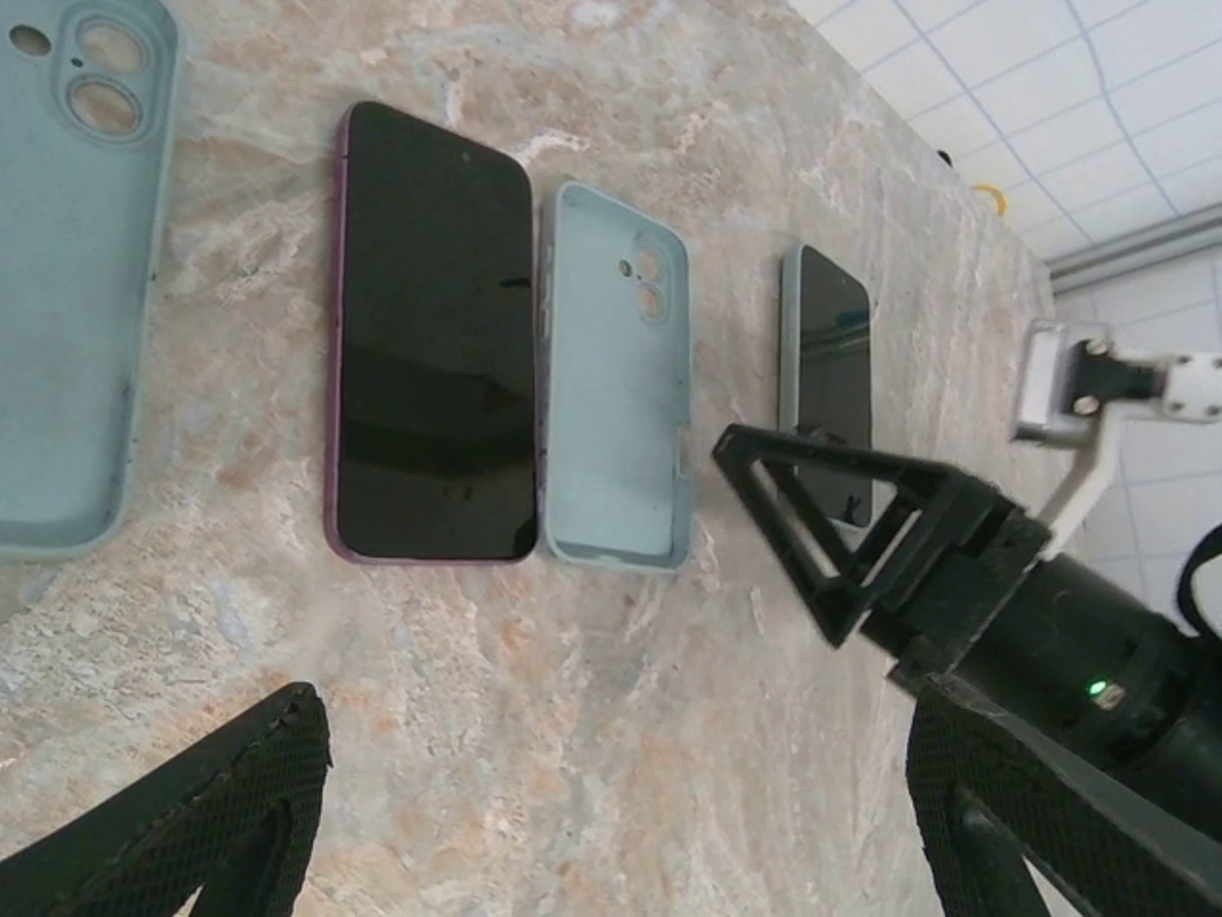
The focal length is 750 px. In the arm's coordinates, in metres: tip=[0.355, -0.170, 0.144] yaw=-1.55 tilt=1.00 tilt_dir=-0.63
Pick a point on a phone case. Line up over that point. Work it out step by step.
Phone case: pixel (617, 491)
Where the gripper would land: (253, 690)
Error right in the picture ~ 0.128 m
Error up in the picture ~ 0.071 m
Picture right, in the arm's axes = (cos(yaw), sin(yaw)) = (cos(-1.55), sin(-1.55)) = (0.021, -1.000)
Picture up, in the arm's axes = (-sin(yaw), cos(yaw)) = (1.000, 0.021)
Move = error right * picture right + error up * picture up = 0.128 * (0.021, -1.000) + 0.071 * (1.000, 0.021) = (0.074, -0.127) m
Goal = tip + move = (0.355, -0.170) + (0.074, -0.127) = (0.429, -0.297) m
Distance to move = sqrt(0.074**2 + (-0.127)**2) = 0.147 m
Already lined up (within 0.02 m)? 0.147 >= 0.02, so no
